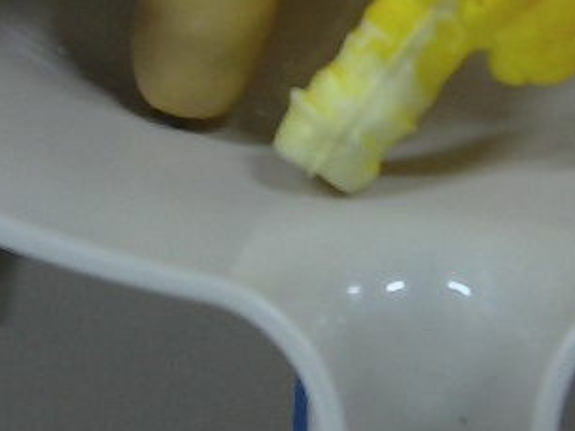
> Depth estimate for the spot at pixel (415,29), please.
5.2 inches
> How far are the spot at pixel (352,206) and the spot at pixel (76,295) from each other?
7.4 inches
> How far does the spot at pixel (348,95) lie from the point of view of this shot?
5.4 inches
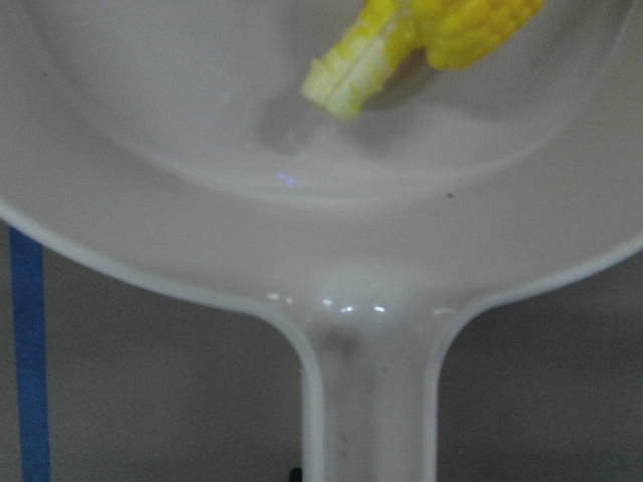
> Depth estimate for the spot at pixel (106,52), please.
5.5 inches
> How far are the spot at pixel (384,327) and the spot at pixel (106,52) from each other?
4.5 inches
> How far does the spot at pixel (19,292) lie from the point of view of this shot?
6.2 inches
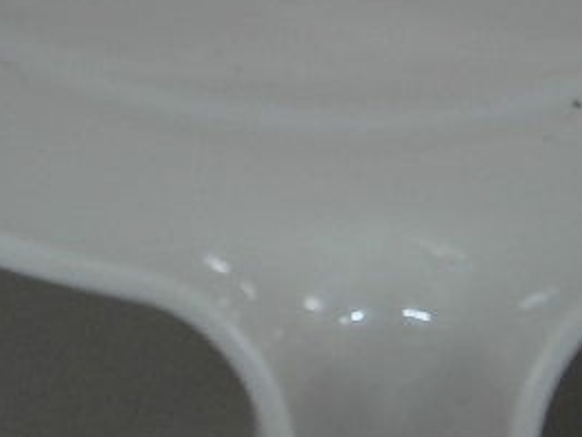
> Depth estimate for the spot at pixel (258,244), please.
5.3 inches
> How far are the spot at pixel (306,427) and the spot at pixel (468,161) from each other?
1.9 inches
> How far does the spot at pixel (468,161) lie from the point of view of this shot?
5.8 inches
